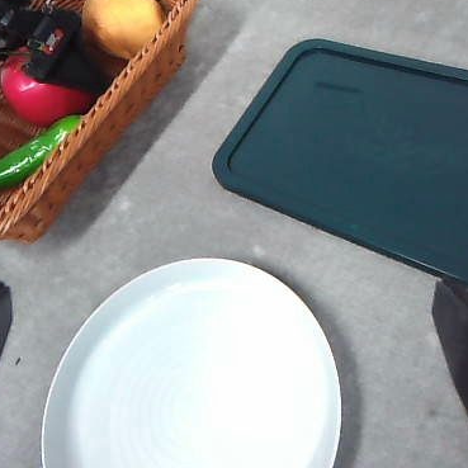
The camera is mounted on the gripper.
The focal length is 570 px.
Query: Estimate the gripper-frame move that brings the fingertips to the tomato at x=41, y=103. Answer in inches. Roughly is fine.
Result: 6 in left, 2 in down and 14 in forward
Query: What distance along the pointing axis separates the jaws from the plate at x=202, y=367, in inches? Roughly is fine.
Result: approx. 7 in
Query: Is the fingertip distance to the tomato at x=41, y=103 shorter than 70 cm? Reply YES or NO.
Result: YES
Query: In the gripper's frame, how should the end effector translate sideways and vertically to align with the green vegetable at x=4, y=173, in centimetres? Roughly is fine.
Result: 18 cm left and 11 cm down
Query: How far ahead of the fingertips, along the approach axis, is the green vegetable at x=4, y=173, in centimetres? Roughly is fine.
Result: approx. 33 cm
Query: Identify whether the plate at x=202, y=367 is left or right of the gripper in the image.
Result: left
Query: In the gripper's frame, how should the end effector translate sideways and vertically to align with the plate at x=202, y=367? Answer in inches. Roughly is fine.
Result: 1 in left and 7 in down
